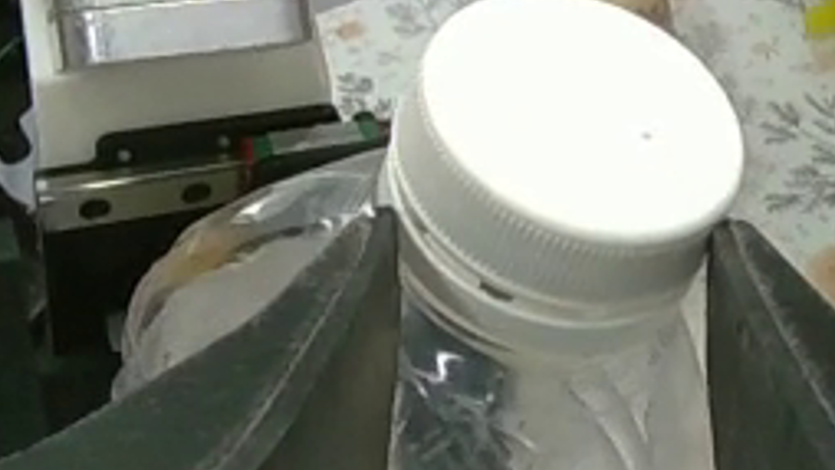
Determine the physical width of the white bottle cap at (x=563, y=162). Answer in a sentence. The estimated width of the white bottle cap at (x=563, y=162) is 3.4cm.
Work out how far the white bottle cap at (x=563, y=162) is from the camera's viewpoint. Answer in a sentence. The camera sees the white bottle cap at (x=563, y=162) at a depth of 13.4cm.
